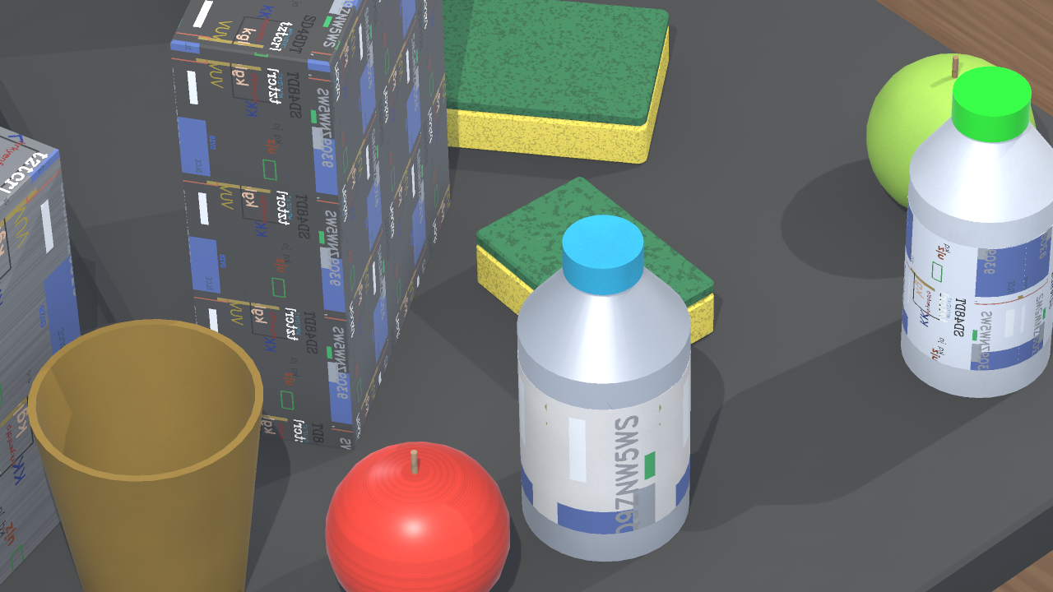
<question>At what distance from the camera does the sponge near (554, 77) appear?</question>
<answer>About 1.90 m</answer>
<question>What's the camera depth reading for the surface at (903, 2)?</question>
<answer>About 3.21 m</answer>
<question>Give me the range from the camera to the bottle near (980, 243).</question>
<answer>About 1.74 m</answer>
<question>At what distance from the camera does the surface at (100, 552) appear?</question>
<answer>About 1.67 m</answer>
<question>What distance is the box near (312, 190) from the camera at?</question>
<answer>About 1.69 m</answer>
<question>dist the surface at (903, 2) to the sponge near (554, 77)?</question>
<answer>About 1.33 m</answer>
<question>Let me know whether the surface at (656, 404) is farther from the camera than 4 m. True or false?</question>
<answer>False</answer>
